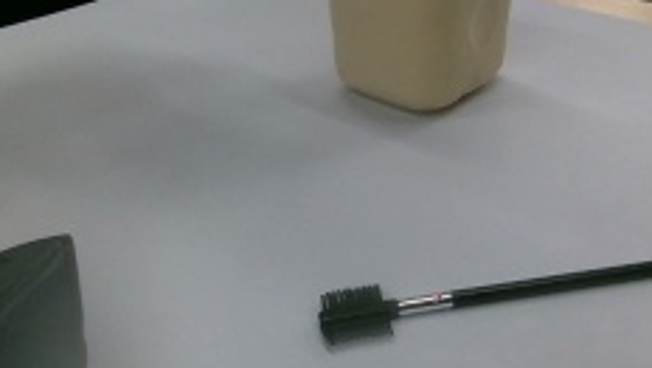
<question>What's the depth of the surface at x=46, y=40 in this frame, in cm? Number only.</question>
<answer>50.9</answer>
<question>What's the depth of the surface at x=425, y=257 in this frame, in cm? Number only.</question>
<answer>25.2</answer>
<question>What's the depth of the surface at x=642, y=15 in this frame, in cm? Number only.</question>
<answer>49.0</answer>
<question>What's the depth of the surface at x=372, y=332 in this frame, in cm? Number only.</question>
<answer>21.9</answer>
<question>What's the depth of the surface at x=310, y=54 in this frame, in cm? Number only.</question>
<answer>43.5</answer>
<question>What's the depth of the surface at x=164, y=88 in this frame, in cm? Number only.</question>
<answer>40.9</answer>
